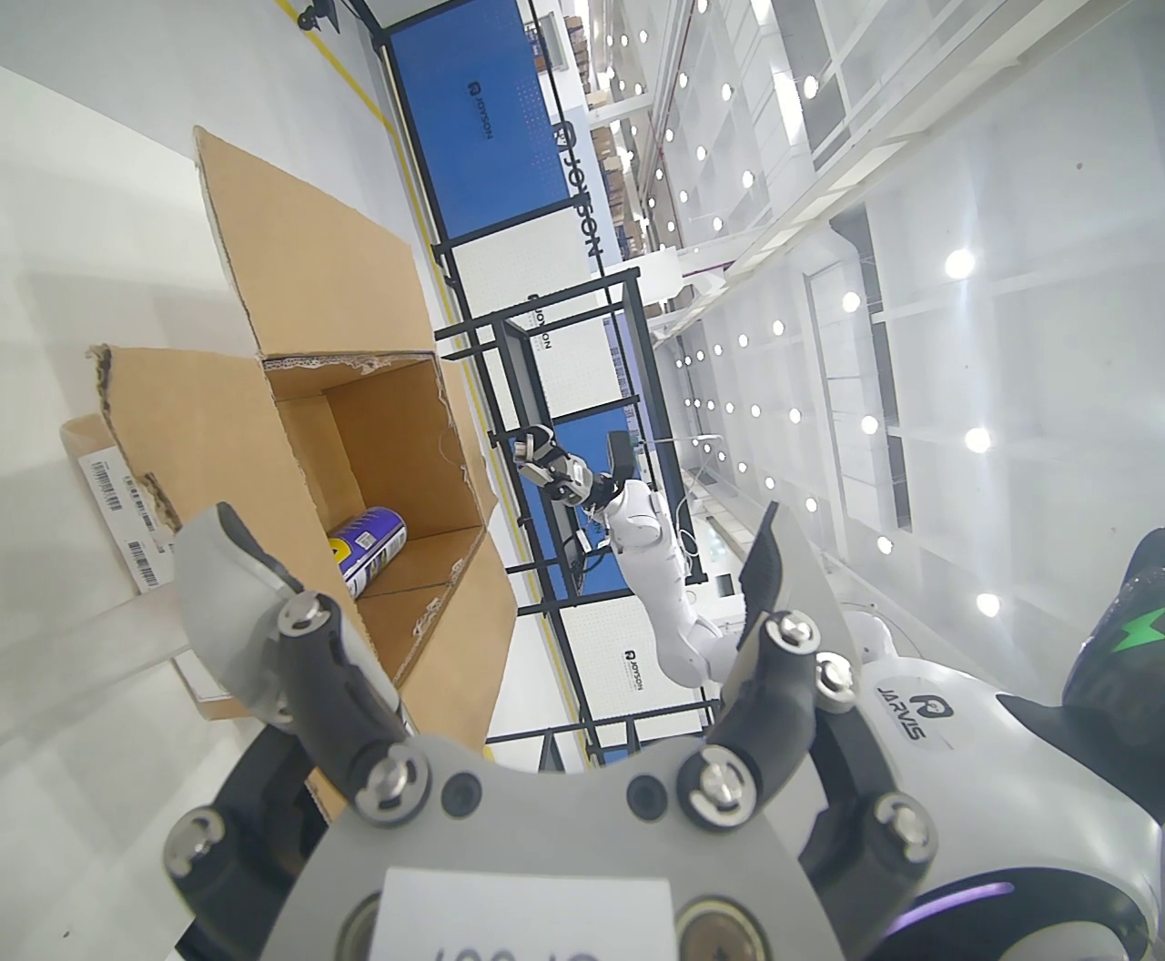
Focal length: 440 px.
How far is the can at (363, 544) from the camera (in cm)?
47.1
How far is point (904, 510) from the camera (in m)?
4.515
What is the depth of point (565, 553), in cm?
119.3
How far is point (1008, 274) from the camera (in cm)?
313.7
